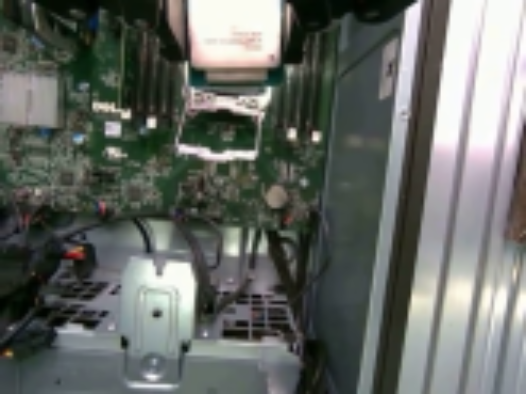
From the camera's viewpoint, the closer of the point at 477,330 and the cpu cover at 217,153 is the cpu cover at 217,153.
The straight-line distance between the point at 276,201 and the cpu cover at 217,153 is 0.067 m.
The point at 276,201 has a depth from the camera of 0.285 m.
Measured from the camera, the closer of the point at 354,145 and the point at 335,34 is the point at 354,145.
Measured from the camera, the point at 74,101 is 0.272 m away.
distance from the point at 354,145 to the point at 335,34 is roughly 0.120 m
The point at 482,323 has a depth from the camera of 0.341 m.
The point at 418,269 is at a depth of 0.333 m.
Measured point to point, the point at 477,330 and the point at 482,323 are 0.010 m apart.
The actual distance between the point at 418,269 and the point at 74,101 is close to 0.361 m.
